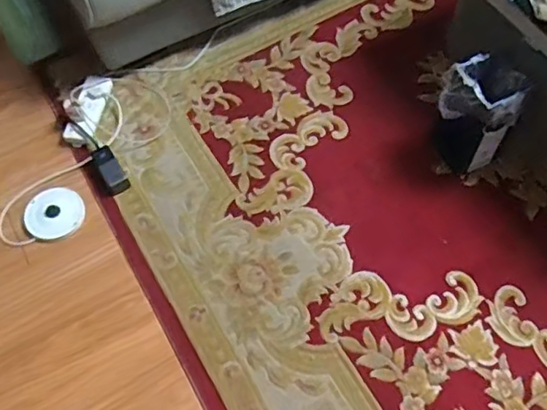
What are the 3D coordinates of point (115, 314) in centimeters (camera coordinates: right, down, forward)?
(-37.5, 26.2, 139.6)

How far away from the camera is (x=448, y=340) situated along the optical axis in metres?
1.317

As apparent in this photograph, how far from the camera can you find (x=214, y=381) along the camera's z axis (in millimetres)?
1296

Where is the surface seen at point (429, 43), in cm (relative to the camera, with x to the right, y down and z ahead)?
(46.9, -48.8, 172.6)

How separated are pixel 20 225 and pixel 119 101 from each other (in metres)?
0.424

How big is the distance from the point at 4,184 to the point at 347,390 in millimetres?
1032

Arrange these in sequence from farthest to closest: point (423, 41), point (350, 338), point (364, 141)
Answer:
point (423, 41), point (364, 141), point (350, 338)

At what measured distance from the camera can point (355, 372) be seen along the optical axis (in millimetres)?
1289

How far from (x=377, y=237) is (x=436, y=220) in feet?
0.499

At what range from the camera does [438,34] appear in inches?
67.39

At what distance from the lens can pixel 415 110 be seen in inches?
61.78

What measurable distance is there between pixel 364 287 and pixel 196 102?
70.8cm

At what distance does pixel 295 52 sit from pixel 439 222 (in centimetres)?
67.0

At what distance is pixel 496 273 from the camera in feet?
4.517

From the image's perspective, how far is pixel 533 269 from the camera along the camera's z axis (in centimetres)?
138.3

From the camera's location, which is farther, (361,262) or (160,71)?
(160,71)

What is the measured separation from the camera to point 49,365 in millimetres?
1359

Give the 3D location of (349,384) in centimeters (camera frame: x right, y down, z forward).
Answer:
(16.9, 39.9, 127.7)

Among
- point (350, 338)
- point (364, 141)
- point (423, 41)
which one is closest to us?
point (350, 338)

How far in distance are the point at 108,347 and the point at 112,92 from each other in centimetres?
70.9

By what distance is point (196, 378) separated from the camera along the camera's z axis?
4.290 ft

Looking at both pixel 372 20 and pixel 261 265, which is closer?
pixel 261 265

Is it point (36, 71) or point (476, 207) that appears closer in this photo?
point (476, 207)
